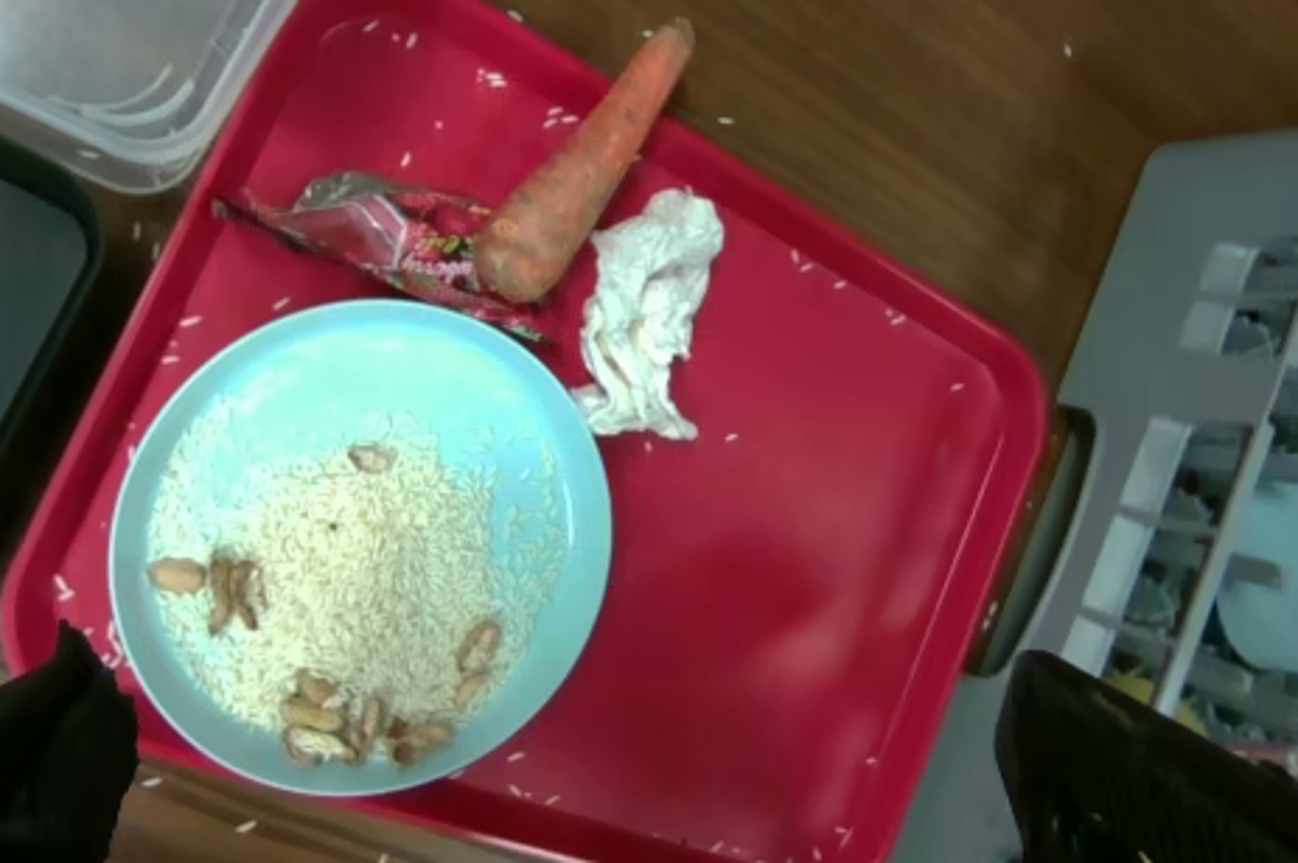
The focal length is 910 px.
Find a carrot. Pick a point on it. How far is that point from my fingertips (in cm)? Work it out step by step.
Where the fingertips would meet: at (556, 700), depth ≈ 9.5 cm
Carrot: at (542, 225), depth ≈ 33.6 cm
Forward = object depth − fingertip depth = 33.6 − 9.5 = 24.1 cm
Right of the fingertips ≈ -0.8 cm
Down from the fingertips ≈ -9.0 cm
Distance = √(forward² + right² + down²) = √(24.1² + (-0.8)² + (-9.0)²) = 25.7 cm
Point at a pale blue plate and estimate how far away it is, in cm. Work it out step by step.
Position in the image: (349, 360)
Edges: (110, 547), (609, 547)
Size in pixels = 609 − 110 = 499 px
Physical size ≈ 18.3 cm
Distance from the camera = focal length × physical size / size in pixels = 910 × 18.3 / 499 = 33.4 cm
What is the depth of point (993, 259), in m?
0.463
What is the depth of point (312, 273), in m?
0.341
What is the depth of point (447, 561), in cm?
35.7
